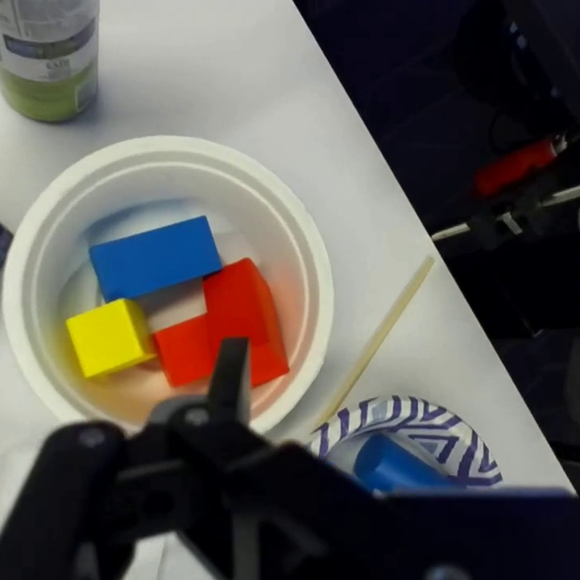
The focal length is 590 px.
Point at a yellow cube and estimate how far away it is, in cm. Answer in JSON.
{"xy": [103, 337], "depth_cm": 28.2}
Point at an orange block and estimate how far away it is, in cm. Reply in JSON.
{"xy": [183, 350], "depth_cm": 29.9}
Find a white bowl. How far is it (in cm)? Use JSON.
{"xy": [21, 281], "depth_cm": 26.4}
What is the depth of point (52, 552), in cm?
8.2
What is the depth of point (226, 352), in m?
0.14
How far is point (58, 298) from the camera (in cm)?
29.6
